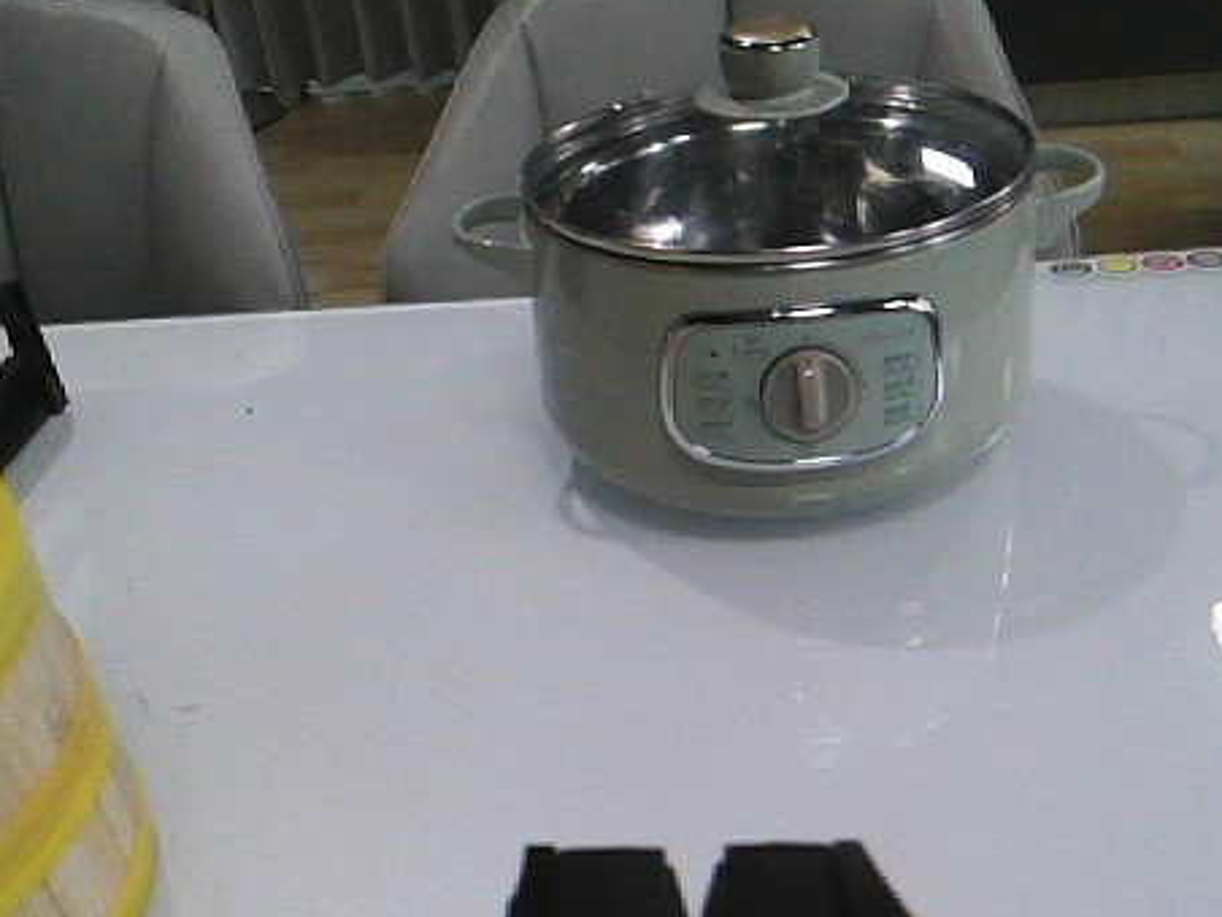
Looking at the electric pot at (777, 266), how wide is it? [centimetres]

24.9 centimetres

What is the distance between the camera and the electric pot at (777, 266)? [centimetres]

53.1 centimetres

